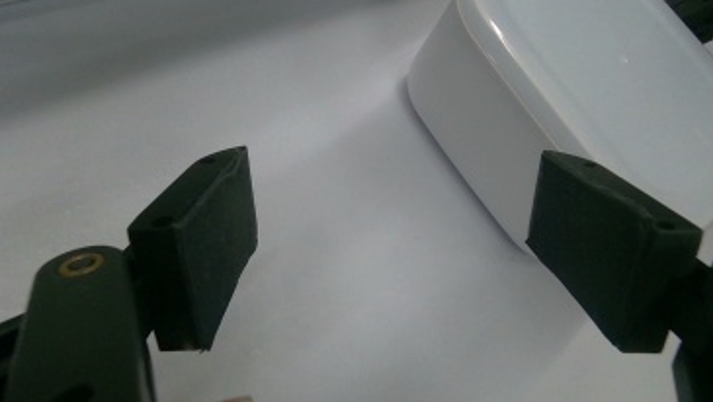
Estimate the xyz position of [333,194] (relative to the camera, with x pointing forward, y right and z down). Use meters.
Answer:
(0.167, -0.009, -0.003)

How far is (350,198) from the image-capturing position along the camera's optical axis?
16.9 cm

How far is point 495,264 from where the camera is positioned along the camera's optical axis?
7.13 inches

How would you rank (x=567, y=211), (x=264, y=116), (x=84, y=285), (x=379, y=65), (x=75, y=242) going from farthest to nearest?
(x=379, y=65), (x=264, y=116), (x=75, y=242), (x=567, y=211), (x=84, y=285)

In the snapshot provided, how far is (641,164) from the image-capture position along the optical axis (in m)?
0.14

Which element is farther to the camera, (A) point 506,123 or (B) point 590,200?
(A) point 506,123

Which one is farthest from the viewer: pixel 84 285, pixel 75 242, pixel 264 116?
pixel 264 116

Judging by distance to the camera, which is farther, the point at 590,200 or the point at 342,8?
the point at 342,8

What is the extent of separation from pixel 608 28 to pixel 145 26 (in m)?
0.18

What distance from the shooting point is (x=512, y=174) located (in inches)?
6.36

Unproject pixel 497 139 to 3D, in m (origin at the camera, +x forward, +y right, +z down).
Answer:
(0.158, 0.053, -0.023)

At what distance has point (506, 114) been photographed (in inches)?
5.77

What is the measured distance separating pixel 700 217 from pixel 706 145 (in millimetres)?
37

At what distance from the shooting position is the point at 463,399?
154 millimetres

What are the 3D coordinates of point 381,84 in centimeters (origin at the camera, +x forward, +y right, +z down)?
(19.7, 1.2, -5.5)

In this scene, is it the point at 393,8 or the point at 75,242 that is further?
the point at 393,8

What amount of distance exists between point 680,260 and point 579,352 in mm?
125

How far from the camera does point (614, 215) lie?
0.08m

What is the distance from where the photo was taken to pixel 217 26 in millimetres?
178

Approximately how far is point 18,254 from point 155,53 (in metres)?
0.09

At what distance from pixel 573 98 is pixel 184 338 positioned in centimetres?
13.3

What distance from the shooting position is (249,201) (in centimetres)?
10.4

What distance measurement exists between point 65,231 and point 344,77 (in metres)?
0.12
